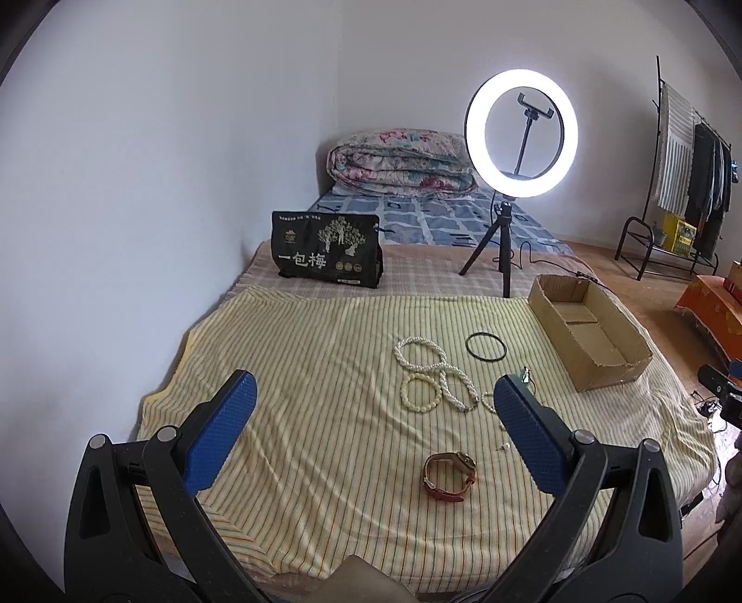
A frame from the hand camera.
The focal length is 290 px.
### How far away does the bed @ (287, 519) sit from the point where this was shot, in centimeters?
~21.3 centimeters

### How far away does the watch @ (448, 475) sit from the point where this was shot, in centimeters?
~26.3 centimeters

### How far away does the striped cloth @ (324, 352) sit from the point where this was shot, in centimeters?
~42.3 centimeters

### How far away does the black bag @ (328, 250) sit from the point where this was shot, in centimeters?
~56.9 centimeters

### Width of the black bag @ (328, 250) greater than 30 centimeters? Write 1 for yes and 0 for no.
0

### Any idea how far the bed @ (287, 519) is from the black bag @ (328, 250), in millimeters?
~476 millimeters

